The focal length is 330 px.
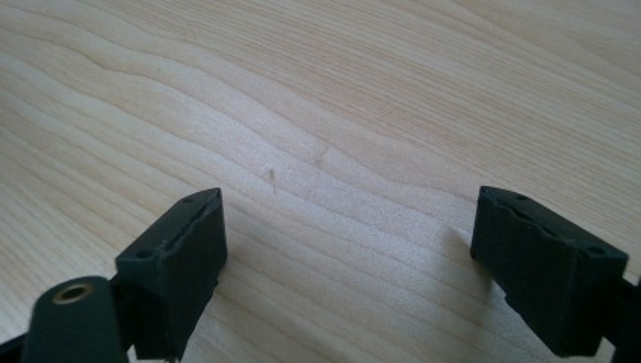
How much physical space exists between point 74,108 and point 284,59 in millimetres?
88

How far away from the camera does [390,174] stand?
0.382 ft

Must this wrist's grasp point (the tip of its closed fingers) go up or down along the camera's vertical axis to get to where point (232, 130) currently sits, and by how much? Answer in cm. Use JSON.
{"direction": "up", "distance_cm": 2.6}

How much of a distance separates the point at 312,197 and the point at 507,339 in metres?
0.070

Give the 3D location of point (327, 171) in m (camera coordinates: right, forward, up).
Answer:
(0.003, 0.117, 0.003)

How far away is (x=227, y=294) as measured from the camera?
9.7 centimetres

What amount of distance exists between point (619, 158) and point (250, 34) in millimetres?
159

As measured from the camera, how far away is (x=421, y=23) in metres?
0.158

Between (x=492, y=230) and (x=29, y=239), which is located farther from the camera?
(x=29, y=239)

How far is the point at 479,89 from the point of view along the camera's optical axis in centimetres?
13.7

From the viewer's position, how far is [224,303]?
96 millimetres

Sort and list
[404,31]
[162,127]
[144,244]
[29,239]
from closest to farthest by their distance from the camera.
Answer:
1. [144,244]
2. [29,239]
3. [162,127]
4. [404,31]

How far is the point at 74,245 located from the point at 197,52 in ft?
0.306

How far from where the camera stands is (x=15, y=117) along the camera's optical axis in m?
0.129

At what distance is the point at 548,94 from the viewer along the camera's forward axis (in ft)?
0.445

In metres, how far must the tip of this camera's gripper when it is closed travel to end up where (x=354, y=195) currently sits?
0.003

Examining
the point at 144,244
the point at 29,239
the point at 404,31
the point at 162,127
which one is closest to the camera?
the point at 144,244

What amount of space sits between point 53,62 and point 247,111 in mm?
93

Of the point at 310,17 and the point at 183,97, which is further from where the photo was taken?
the point at 310,17

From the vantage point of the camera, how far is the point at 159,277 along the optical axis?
5.7cm

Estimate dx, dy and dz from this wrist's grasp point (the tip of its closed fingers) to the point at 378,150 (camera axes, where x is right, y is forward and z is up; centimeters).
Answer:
(1.3, 0.9, 1.8)

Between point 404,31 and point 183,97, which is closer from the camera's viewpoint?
point 183,97

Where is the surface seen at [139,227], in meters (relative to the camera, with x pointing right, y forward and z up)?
(-0.059, 0.107, -0.015)

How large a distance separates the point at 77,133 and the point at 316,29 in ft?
0.363

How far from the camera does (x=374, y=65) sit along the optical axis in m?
0.144

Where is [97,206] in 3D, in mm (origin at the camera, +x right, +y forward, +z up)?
(-75, 110, -9)

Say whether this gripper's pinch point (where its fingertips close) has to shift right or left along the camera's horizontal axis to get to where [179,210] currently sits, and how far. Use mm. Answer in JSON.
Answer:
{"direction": "left", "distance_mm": 41}
